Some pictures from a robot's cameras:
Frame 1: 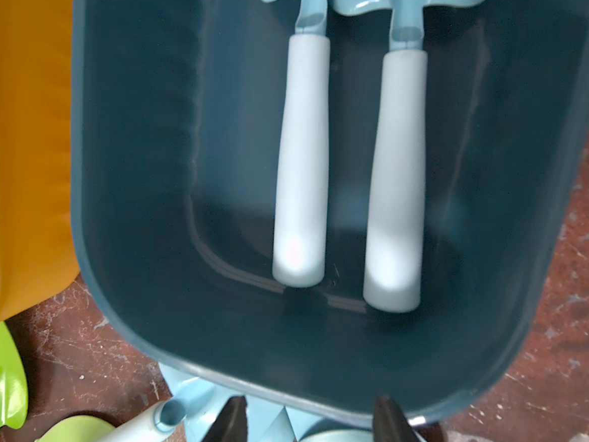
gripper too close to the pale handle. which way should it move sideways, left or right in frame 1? Left.
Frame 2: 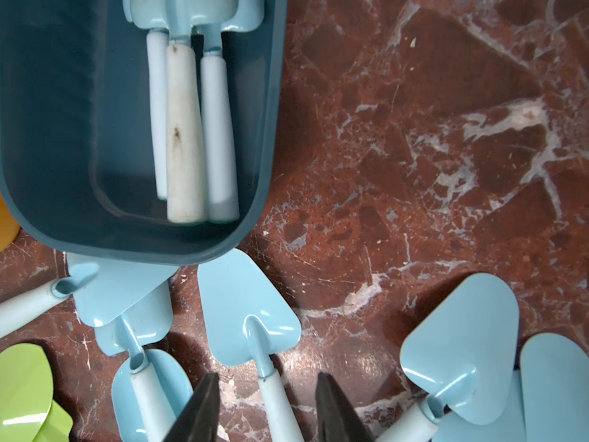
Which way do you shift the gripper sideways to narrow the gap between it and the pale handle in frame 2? Left.
